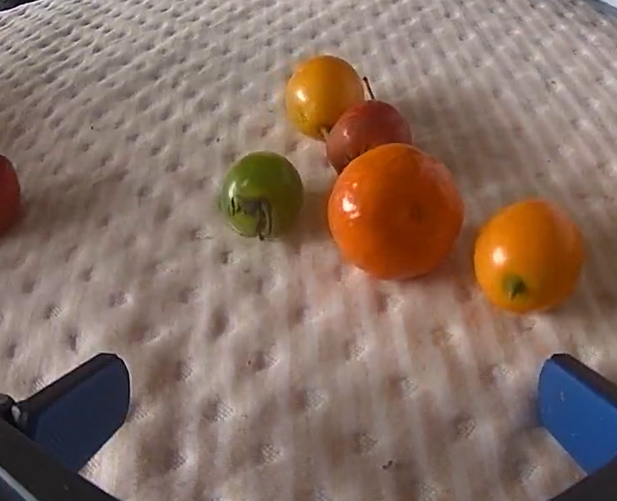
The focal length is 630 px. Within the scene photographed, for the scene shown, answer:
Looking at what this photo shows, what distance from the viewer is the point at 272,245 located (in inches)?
8.38

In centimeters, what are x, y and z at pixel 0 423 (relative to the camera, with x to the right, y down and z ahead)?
(-4.9, 2.8, 9.0)

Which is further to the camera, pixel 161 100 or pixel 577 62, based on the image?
pixel 161 100

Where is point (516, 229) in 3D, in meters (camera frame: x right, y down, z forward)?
(0.054, -0.005, 0.158)

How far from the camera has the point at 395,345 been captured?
0.174m

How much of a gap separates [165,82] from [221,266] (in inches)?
5.90

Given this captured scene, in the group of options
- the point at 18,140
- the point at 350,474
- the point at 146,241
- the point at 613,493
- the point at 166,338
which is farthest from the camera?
the point at 18,140

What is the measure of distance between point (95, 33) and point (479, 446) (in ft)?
1.213

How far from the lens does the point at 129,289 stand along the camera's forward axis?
207 mm

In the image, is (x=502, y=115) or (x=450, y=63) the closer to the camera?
(x=502, y=115)

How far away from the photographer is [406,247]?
7.03 inches

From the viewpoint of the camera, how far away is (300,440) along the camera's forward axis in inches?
6.16

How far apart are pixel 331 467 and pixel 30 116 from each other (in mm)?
265

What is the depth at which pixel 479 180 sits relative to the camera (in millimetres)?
218

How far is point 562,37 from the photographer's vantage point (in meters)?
0.288

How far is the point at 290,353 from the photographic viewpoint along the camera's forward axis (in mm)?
178

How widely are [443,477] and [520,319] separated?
0.054 meters
